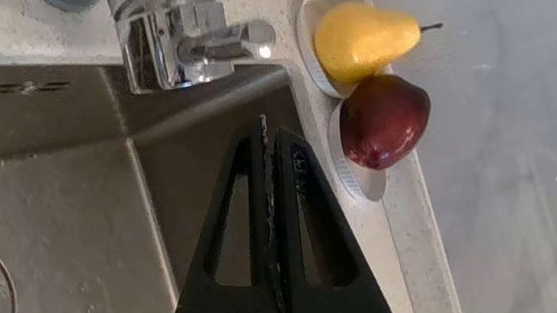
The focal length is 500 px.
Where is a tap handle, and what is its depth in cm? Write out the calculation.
Position in the image: (236, 41)
Edges: (180, 42), (275, 39)
Size in the image = sqrt((275 - 180)^2 + (42 - 39)^2) = 95 px
True size ≈ 3.9 cm
Distance = focal length * true size / size in the image = 500 * 3.9 / 95 = 20.5 cm
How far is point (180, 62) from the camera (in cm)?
20.5
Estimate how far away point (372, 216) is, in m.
0.491
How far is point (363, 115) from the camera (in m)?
0.451
